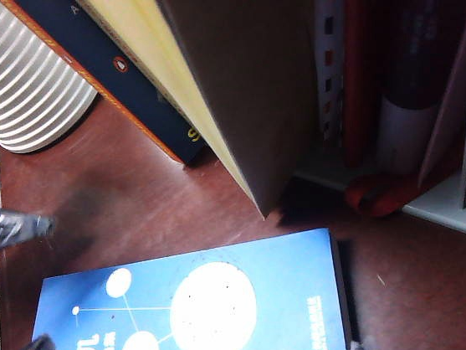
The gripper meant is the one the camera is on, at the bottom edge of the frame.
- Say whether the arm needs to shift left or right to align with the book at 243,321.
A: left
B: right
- B
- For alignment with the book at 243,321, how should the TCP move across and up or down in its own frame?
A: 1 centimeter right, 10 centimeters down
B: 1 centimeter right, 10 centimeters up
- A
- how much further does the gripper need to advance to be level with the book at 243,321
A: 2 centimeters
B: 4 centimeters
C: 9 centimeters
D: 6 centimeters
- C
